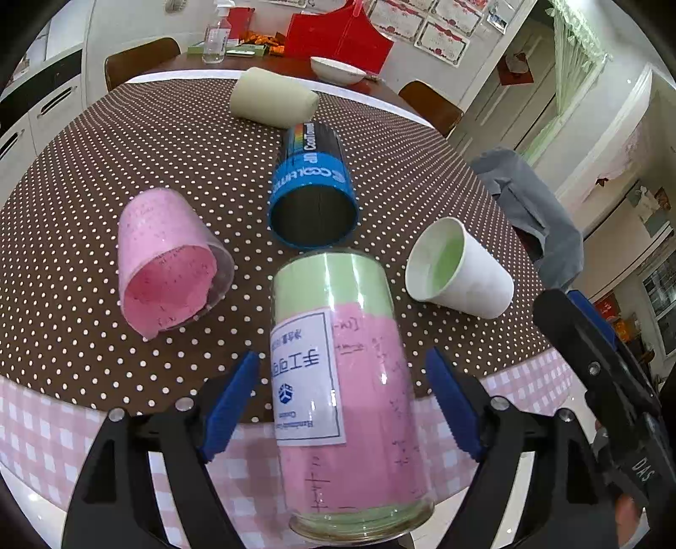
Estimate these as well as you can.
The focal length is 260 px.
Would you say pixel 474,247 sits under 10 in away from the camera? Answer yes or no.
Yes
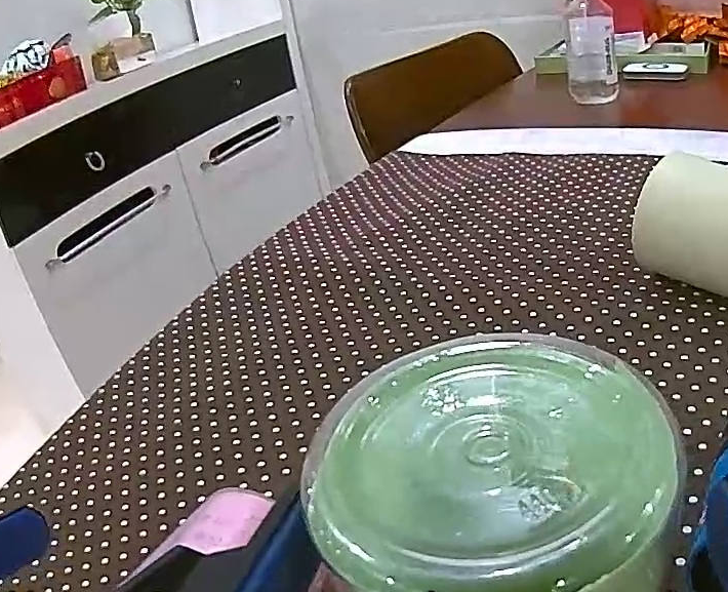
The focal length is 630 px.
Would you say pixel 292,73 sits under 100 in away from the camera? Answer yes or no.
Yes
